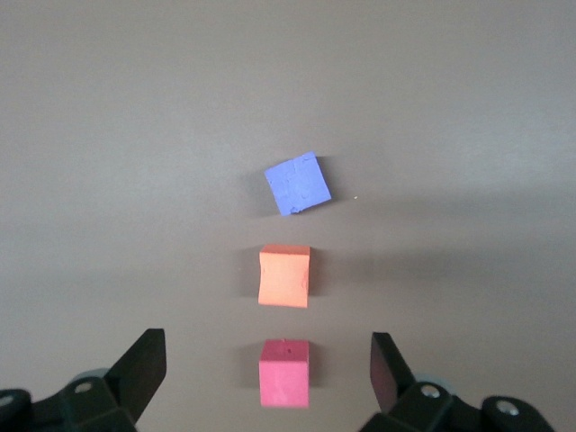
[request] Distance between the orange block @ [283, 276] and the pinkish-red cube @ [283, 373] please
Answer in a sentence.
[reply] The vector from the orange block @ [283, 276] to the pinkish-red cube @ [283, 373] has a length of 12.1 cm.
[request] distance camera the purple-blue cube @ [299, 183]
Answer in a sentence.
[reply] The estimated depth of the purple-blue cube @ [299, 183] from the camera is 39.9 cm.
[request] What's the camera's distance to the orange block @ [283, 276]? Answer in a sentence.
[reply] As far as I can tell, the orange block @ [283, 276] is 40.9 cm from the camera.
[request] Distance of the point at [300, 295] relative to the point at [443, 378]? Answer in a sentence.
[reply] The estimated distance from the point at [300, 295] to the point at [443, 378] is 24.3 cm.
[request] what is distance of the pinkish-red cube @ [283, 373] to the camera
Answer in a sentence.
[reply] The range from the camera to the pinkish-red cube @ [283, 373] is 42.4 cm.
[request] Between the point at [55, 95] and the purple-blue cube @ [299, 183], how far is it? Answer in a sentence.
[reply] The distance of the purple-blue cube @ [299, 183] from the point at [55, 95] is about 35.6 cm.
